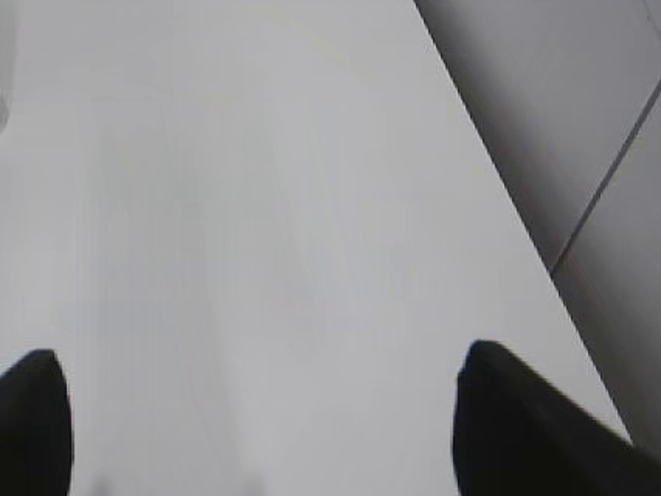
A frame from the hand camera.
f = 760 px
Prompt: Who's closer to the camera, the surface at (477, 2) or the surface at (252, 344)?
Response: surface at (252, 344)

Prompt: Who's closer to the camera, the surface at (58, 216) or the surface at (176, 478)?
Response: surface at (176, 478)

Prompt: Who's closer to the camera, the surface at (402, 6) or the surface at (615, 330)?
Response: surface at (615, 330)

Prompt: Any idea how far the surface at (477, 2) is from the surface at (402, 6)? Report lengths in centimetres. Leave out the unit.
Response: 5.5

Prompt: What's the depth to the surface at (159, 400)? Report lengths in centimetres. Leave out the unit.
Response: 36.9

